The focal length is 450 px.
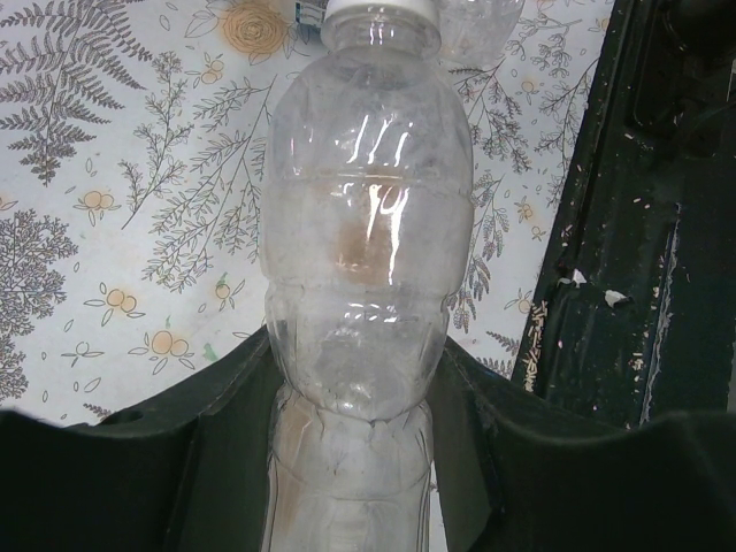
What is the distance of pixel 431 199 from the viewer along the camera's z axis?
9.6 cm

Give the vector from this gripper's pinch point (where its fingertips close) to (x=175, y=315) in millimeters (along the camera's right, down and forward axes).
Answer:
(-102, 2, 104)

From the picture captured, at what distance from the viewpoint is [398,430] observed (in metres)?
0.098

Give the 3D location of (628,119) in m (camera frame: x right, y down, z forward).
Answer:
(0.198, -0.118, 0.327)

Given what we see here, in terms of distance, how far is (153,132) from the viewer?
27.5 centimetres

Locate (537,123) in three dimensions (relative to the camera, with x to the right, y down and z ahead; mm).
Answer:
(125, -110, 314)

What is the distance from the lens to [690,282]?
30.2 cm

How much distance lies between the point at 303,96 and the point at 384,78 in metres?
0.020

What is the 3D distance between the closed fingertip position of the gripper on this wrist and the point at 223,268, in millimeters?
139

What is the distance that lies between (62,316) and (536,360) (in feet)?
0.929

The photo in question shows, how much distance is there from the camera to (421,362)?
0.324ft

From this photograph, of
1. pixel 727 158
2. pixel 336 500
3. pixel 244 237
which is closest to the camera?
pixel 336 500

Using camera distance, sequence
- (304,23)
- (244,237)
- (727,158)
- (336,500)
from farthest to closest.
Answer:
1. (727,158)
2. (304,23)
3. (244,237)
4. (336,500)

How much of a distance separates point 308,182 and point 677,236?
0.315 m

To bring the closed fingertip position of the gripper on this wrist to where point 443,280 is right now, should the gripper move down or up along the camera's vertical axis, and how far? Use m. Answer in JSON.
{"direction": "up", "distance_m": 0.018}

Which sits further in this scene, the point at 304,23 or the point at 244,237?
the point at 304,23

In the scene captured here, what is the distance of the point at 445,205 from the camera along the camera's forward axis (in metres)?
0.098

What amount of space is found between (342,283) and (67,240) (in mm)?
230

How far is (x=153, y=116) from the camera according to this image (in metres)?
0.277

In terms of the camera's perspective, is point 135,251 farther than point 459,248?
Yes

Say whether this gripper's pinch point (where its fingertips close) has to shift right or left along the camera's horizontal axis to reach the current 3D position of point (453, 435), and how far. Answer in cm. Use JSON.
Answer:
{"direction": "right", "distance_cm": 2.1}

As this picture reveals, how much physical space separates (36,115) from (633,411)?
1.340 feet

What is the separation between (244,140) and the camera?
0.924 ft

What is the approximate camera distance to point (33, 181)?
0.259 metres

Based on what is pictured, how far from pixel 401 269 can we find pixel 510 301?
0.682 ft

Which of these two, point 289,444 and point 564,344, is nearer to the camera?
point 289,444

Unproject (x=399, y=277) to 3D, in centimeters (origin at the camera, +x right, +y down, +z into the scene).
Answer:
(0.8, -0.1, 9.3)
